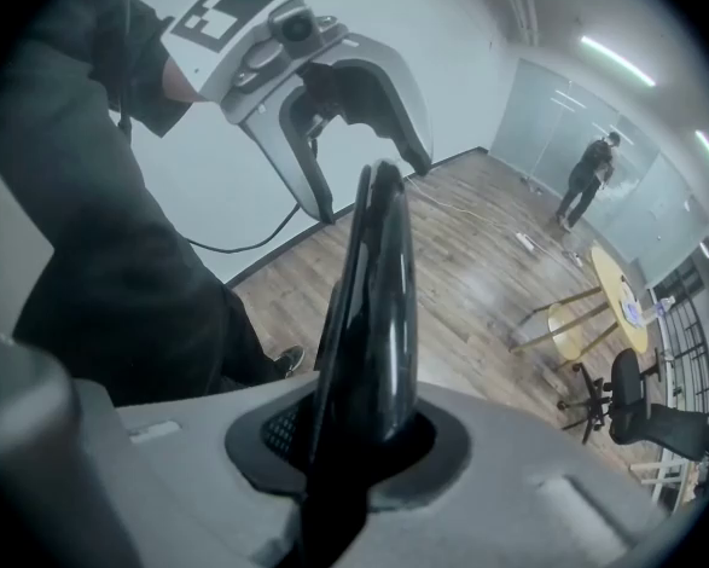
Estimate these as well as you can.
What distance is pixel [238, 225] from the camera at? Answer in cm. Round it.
91 centimeters.
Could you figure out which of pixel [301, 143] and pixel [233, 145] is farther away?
Pixel [233, 145].
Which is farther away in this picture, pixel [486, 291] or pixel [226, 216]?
Pixel [486, 291].
